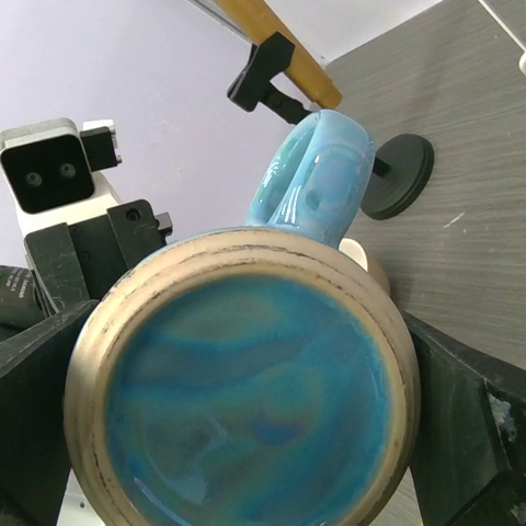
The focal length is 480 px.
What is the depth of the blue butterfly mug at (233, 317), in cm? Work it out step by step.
True size ≈ 6.7 cm
Edge pixels: (90, 317), (401, 317)
Size in pixels = 401 - 90 = 311 px
Distance from the camera = focal length * true size / size in pixels = 480 * 6.7 / 311 = 10.3 cm
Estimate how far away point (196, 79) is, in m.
0.84
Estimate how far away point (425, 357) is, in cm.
11.2
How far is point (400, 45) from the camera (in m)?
0.69
